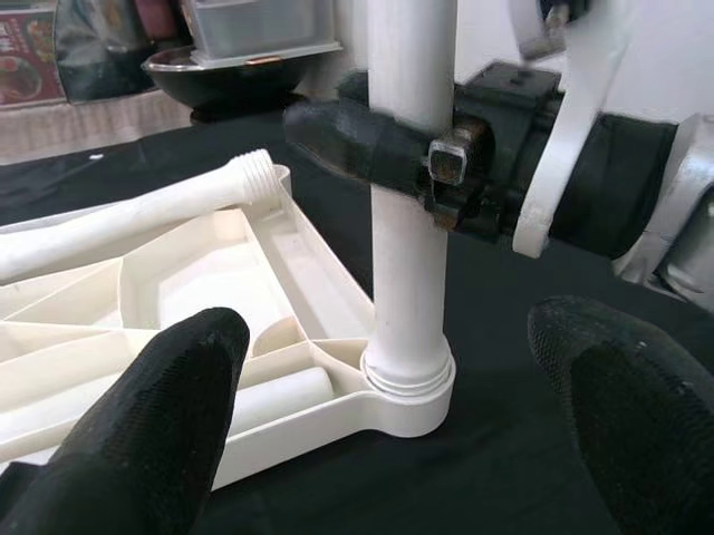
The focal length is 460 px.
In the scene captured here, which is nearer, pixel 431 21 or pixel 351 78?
pixel 431 21

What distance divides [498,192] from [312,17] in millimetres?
818

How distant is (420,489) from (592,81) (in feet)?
0.675

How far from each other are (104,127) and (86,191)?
545 mm

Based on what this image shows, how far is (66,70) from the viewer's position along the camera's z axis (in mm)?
970

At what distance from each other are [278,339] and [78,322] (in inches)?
6.48

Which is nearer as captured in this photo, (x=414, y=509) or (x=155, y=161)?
(x=414, y=509)

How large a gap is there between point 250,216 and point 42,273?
7.13 inches

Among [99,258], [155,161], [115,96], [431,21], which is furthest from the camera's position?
[115,96]

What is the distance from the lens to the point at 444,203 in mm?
155

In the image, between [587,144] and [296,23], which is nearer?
[587,144]

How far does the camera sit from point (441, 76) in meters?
0.154

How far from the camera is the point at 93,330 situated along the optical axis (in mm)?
304

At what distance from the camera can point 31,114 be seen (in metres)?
0.975

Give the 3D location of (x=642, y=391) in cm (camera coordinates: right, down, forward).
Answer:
(4.1, 1.9, 6.8)

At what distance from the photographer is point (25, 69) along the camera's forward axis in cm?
95.3

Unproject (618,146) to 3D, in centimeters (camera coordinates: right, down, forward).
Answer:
(8.1, -3.8, 14.7)

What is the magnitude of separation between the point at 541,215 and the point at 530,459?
163 millimetres

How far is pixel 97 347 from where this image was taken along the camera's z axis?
300 millimetres

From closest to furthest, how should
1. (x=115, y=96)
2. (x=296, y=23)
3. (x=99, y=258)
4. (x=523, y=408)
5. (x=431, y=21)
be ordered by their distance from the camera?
1. (x=431, y=21)
2. (x=523, y=408)
3. (x=99, y=258)
4. (x=296, y=23)
5. (x=115, y=96)

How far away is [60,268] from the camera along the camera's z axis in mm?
389

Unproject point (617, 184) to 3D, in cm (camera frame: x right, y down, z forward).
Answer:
(8.1, -2.5, 14.6)

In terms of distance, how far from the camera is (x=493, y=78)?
160 mm
